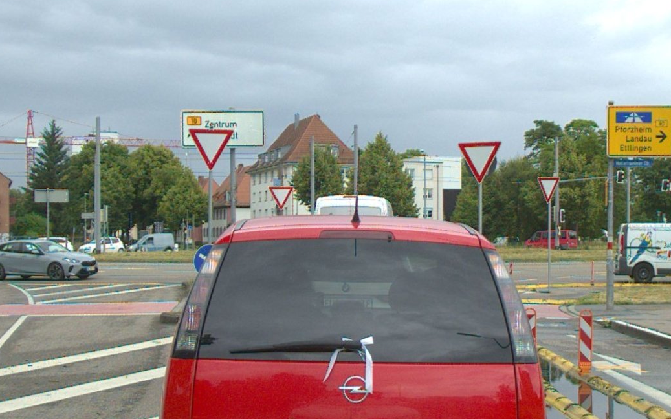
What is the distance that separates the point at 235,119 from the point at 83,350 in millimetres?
9310

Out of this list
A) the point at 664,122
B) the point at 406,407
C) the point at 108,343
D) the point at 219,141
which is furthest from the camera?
the point at 664,122

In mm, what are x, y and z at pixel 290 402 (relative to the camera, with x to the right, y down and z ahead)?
(-167, 689, 3903)

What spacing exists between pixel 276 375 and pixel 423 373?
0.55 m

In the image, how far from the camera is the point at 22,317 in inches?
859

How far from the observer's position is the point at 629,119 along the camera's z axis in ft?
76.4

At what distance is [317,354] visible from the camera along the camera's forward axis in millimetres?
3920

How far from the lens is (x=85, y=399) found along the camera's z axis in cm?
1010

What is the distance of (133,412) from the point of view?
362 inches

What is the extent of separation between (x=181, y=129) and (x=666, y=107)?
35.3 ft

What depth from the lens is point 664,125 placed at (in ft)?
76.2

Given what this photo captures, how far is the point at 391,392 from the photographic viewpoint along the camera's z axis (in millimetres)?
3896

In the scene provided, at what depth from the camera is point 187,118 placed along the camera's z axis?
23.1 meters

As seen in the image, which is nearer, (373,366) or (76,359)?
(373,366)

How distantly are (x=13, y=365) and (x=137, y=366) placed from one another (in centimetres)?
191

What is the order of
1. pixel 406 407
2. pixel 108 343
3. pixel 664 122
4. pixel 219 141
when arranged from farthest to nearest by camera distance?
1. pixel 664 122
2. pixel 219 141
3. pixel 108 343
4. pixel 406 407

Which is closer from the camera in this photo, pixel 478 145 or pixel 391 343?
pixel 391 343

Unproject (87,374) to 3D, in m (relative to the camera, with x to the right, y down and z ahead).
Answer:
(-2.87, 1.81, 12.14)

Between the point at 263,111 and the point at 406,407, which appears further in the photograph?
the point at 263,111

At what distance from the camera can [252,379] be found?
3906mm

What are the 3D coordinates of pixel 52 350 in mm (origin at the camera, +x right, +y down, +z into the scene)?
(-4017, 1908, 14929)

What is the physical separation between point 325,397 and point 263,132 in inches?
776

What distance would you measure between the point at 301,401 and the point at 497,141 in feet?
51.3
